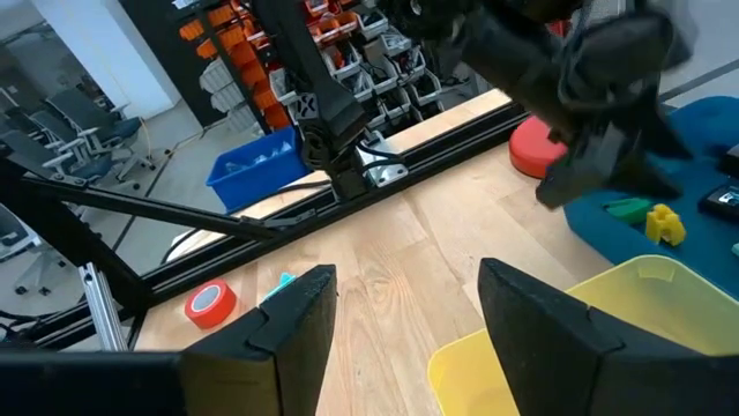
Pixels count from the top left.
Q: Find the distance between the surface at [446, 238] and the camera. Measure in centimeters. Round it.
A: 44 centimeters
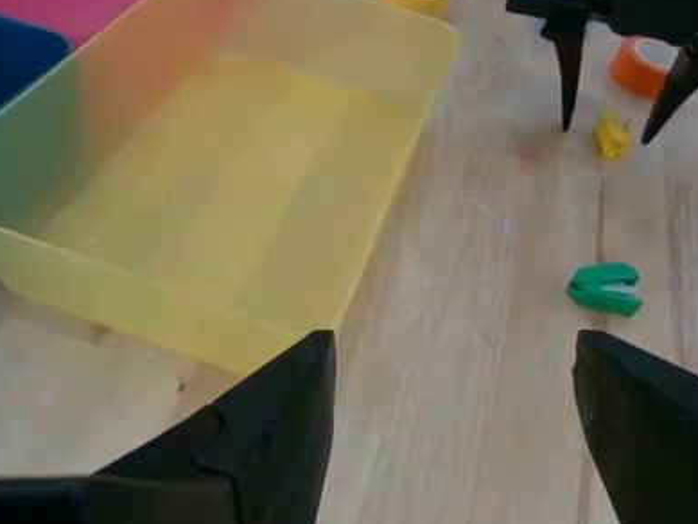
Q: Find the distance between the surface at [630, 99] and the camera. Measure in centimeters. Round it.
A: 46 centimeters
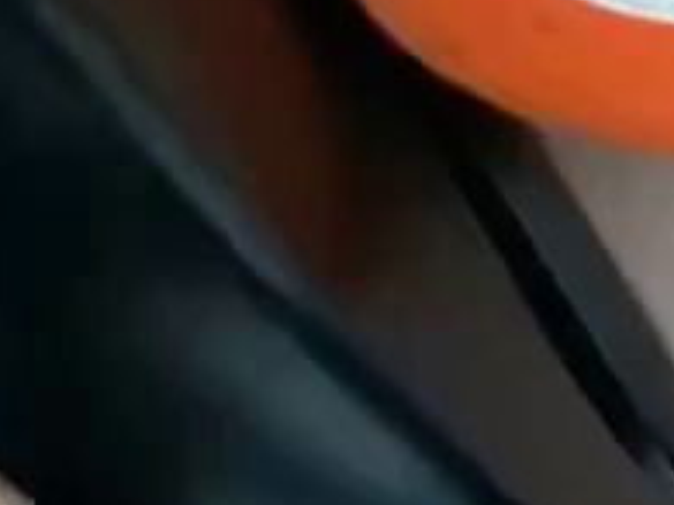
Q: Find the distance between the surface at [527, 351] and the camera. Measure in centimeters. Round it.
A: 9 centimeters
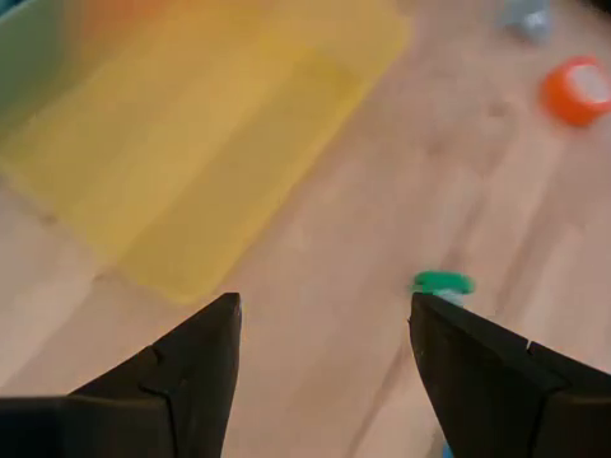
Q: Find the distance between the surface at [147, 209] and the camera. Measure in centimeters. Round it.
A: 27 centimeters
